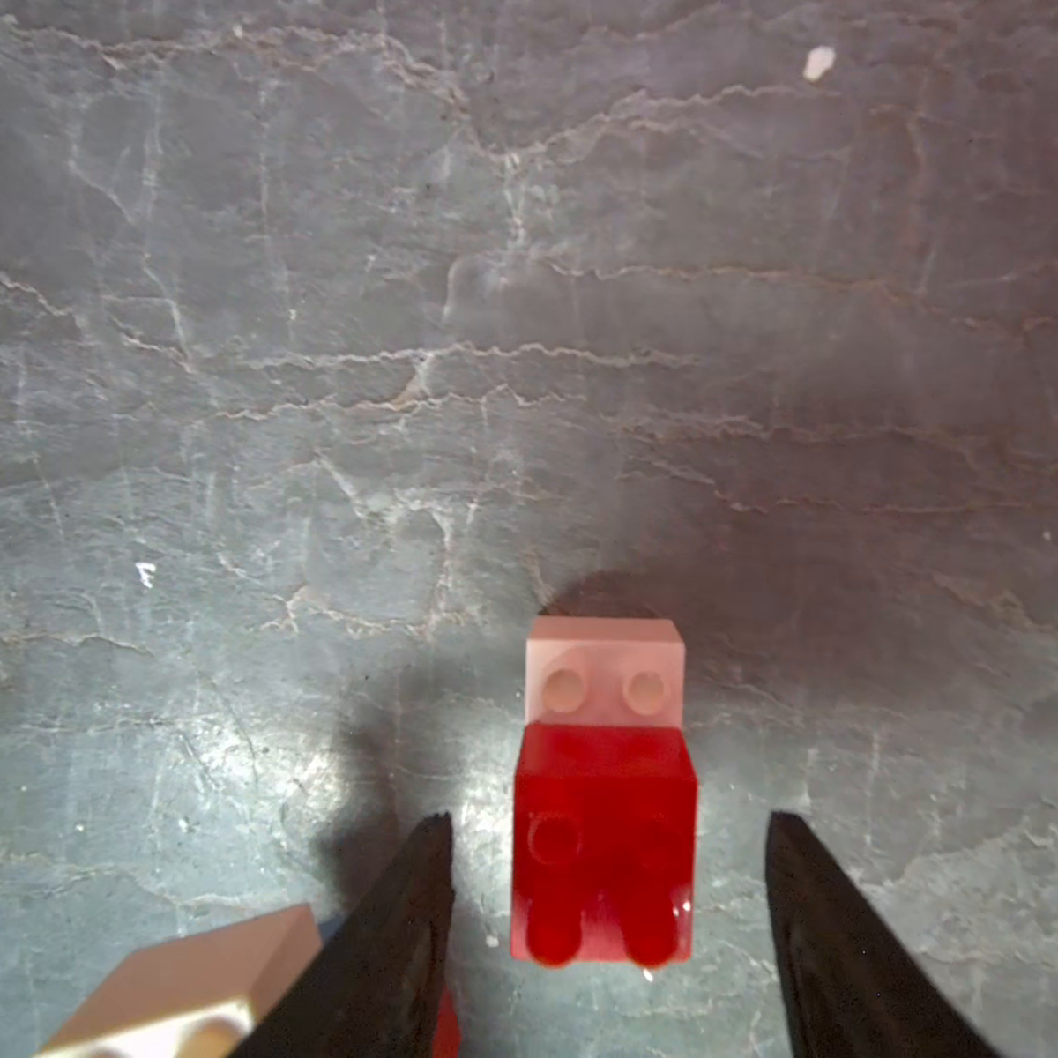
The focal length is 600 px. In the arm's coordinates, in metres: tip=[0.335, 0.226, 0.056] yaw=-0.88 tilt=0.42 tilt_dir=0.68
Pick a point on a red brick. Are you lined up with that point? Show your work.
Red brick: pixel (605, 804)
Where the gripper would land: (604, 842)
Error right in the image ≈ 0.000 m
Error up in the image ≈ 0.005 m
Image right, in the arm's axes = (cos(yaw), sin(yaw)) = (cos(-0.88), sin(-0.88)) = (0.637, -0.771)
Image up, in the arm's axes = (-sin(yaw), cos(yaw)) = (0.771, 0.637)
Move = error right × image right + error up × image up = 0.000 × (0.637, -0.771) + 0.005 × (0.771, 0.637) = (0.004, 0.003) m
Target = tip + move = (0.335, 0.226) + (0.004, 0.003) = (0.339, 0.229) m
Distance to move = √(0.004² + 0.003²) = 0.005 m
Lined up (within 0.02 m)? 0.005 < 0.02, so yes
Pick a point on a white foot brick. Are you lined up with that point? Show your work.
White foot brick: pixel (605, 672)
Where the gripper would land: (604, 842)
Error right in the image ≈ 0.000 m
Error up in the image ≈ 0.021 m
Image right, in the arm's axes = (cos(yaw), sin(yaw)) = (cos(-0.88), sin(-0.88)) = (0.637, -0.771)
Image up, in the arm's axes = (-sin(yaw), cos(yaw)) = (0.771, 0.637)
Move = error right × image right + error up × image up = 0.000 × (0.637, -0.771) + 0.021 × (0.771, 0.637) = (0.016, 0.013) m
Target = tip + move = (0.335, 0.226) + (0.016, 0.013) = (0.351, 0.239) m
Distance to move = √(0.016² + 0.013²) = 0.021 m
Lined up (within 0.02 m)? 0.021 ≥ 0.02, so no
